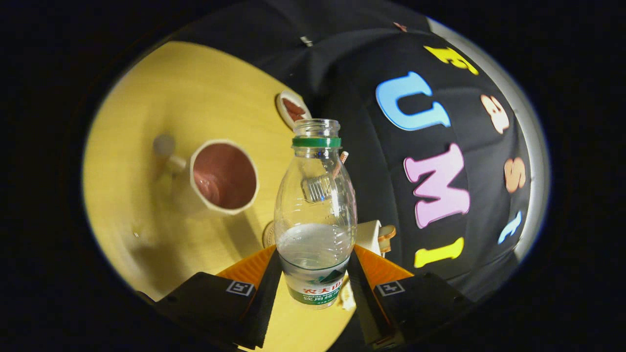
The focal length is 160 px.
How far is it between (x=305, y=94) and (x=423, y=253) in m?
1.10

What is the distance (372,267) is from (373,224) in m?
0.34

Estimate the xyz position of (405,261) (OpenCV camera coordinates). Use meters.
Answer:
(0.411, 0.424, 0.581)

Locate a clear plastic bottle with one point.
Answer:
(315, 205)

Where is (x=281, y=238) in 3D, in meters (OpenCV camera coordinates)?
(-0.025, 0.045, 0.104)

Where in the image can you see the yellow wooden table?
[161,98]

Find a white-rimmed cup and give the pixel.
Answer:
(224, 177)

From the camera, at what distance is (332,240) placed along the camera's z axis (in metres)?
0.10

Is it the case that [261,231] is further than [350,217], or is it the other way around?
[261,231]

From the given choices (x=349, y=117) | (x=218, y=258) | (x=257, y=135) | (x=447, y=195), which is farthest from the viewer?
(x=349, y=117)

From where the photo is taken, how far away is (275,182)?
339 mm

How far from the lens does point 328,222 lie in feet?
0.31

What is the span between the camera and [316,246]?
0.317 feet

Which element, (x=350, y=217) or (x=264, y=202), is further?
(x=264, y=202)

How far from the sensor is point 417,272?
554 millimetres

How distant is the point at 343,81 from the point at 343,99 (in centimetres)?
12.7

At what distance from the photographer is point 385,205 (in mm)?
608

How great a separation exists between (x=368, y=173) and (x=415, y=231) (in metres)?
0.36

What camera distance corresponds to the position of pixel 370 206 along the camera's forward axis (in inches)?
24.91

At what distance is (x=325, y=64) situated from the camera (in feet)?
2.12
